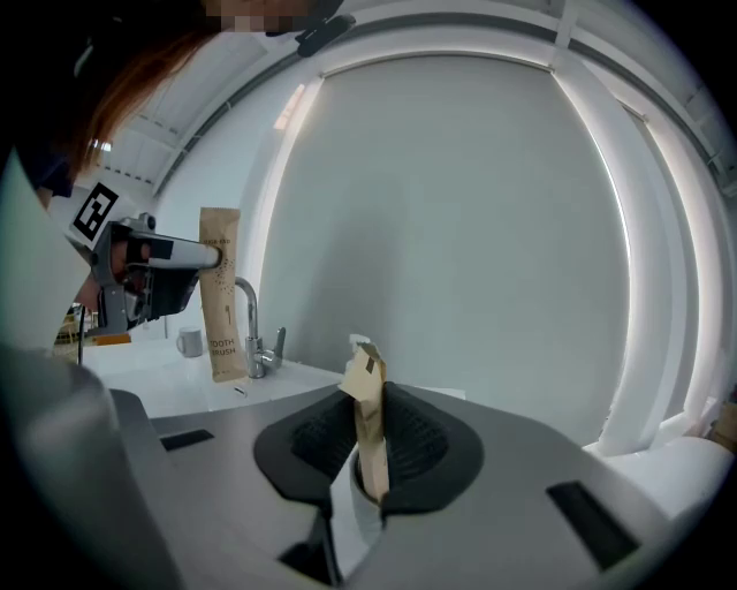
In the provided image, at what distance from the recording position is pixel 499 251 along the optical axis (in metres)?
0.445

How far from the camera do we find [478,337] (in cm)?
45.3

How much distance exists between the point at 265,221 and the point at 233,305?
0.691 metres

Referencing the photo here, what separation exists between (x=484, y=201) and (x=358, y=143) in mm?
559

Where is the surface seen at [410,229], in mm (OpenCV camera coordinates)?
(128, -211, 525)

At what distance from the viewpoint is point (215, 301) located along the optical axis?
16.7cm

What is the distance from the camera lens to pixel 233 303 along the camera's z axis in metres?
0.184

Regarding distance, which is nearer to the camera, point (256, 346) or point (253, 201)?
point (256, 346)

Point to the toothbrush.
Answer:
[369, 403]

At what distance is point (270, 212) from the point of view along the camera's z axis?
0.702m

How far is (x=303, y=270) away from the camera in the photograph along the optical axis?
2.072 ft

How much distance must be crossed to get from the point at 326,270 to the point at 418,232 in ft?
1.102

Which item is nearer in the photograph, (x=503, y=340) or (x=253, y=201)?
(x=503, y=340)

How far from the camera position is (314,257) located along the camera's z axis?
0.619 meters

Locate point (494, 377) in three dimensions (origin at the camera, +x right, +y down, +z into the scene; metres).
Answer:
(0.366, 0.239, 0.421)

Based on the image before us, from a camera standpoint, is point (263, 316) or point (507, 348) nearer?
point (507, 348)

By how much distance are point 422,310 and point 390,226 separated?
287mm

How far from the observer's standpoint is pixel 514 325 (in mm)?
422
